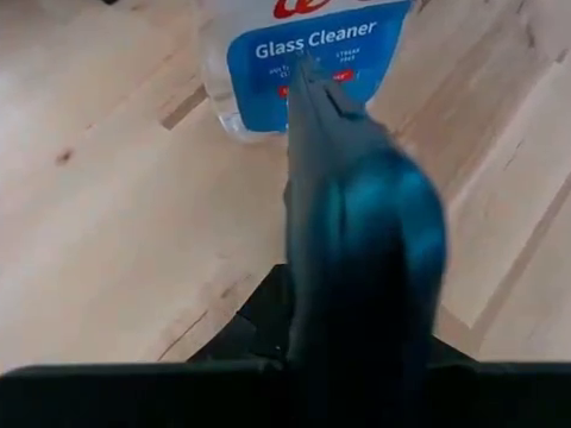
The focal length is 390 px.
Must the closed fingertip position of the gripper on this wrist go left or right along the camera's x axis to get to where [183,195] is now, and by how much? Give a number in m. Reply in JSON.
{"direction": "left", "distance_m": 0.071}

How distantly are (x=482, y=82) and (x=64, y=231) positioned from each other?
11.85 inches

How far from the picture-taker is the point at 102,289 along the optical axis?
0.22m

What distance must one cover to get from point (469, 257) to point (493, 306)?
30 millimetres

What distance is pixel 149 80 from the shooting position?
274 mm

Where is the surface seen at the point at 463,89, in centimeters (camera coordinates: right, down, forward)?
(12.7, -8.9, 27.8)

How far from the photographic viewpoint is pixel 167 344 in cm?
21.1

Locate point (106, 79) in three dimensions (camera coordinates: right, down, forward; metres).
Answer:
(-0.130, -0.098, 0.274)

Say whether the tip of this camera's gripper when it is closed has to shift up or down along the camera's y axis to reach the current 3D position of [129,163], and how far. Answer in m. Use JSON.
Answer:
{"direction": "up", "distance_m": 0.053}

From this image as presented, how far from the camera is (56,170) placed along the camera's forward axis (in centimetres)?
24.7

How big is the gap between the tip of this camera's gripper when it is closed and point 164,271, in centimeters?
14.0

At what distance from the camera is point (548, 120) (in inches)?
10.64

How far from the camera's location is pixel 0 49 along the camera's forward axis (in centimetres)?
28.1

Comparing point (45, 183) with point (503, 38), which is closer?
point (45, 183)

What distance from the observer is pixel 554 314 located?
0.22 meters

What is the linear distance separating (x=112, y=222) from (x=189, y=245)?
0.05 metres

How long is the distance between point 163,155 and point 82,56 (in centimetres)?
10.9

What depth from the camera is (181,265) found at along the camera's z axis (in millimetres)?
227

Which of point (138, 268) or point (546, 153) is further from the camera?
point (546, 153)

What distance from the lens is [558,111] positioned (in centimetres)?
27.3

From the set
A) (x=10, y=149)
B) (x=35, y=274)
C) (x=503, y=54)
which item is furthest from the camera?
(x=503, y=54)

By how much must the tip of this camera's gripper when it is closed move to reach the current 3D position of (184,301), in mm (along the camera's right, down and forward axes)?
(-65, 30, 110)

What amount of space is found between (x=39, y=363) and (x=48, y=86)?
189 millimetres

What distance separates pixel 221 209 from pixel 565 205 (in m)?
0.22

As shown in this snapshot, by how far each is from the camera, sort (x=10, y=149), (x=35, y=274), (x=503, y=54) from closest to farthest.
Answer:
(x=35, y=274)
(x=10, y=149)
(x=503, y=54)

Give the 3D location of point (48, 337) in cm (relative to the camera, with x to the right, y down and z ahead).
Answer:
(-13.3, 6.9, 21.0)
